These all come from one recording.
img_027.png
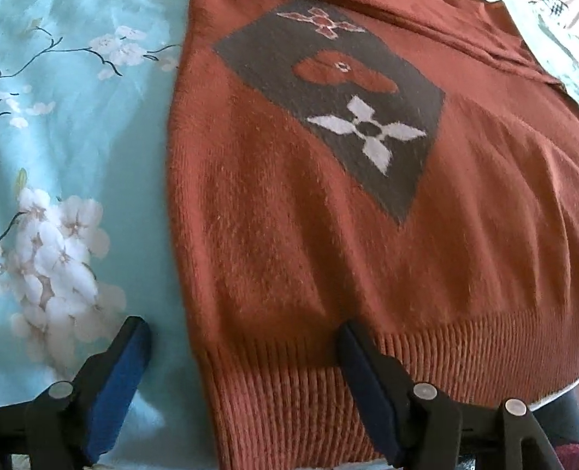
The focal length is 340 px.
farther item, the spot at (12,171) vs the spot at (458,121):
The spot at (458,121)
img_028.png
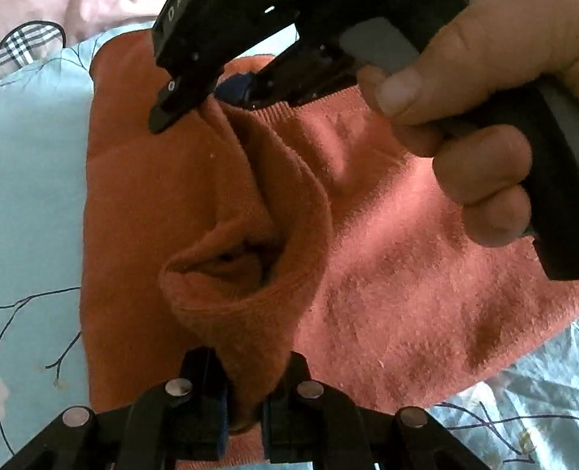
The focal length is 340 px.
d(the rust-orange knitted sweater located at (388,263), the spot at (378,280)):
0.4 inches
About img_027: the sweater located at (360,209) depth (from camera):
5.7 inches
